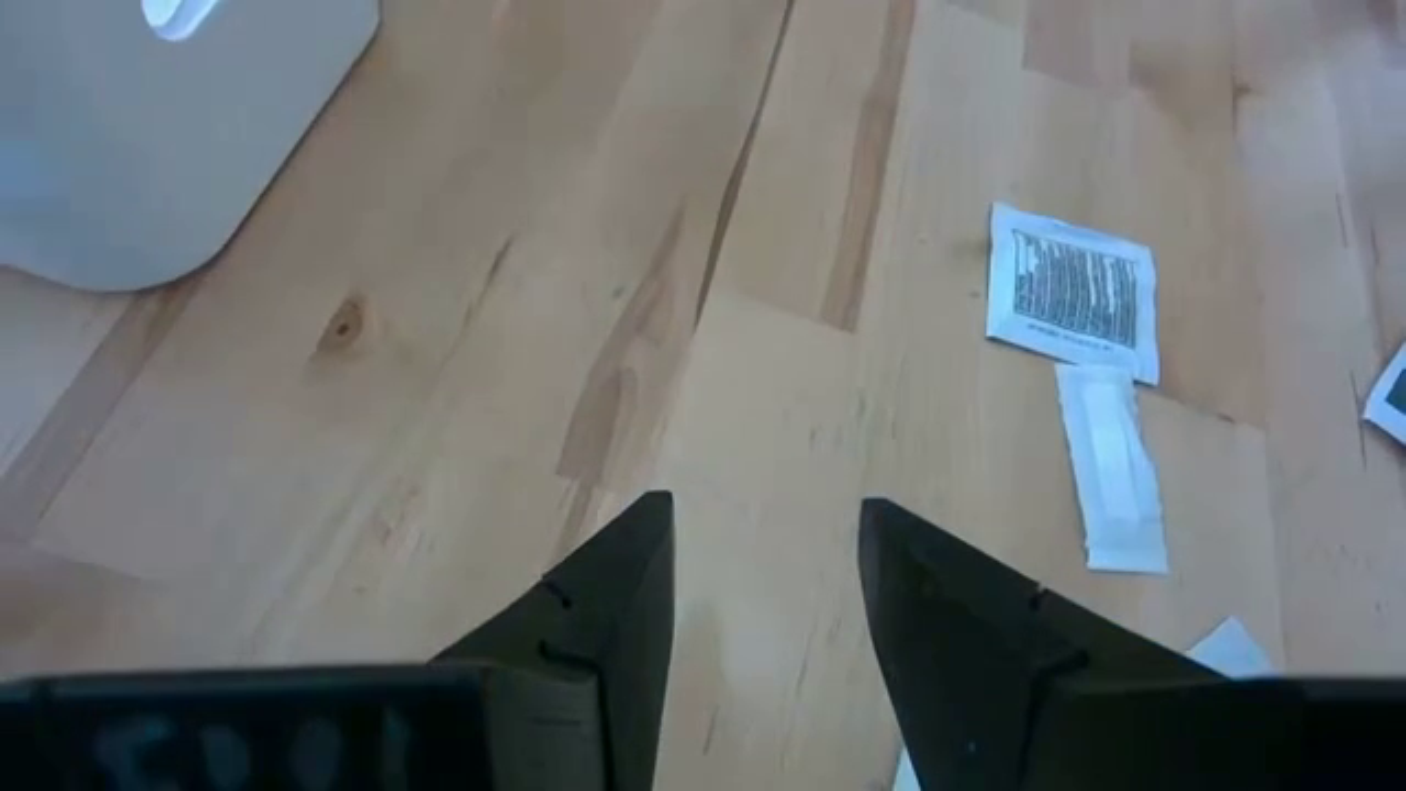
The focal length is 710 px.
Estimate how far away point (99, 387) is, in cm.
15.9
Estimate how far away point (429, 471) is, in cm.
16.5
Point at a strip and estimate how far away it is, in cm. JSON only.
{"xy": [1110, 466], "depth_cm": 19.9}
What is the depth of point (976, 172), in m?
0.235
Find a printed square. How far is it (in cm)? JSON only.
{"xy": [1075, 288], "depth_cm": 22.2}
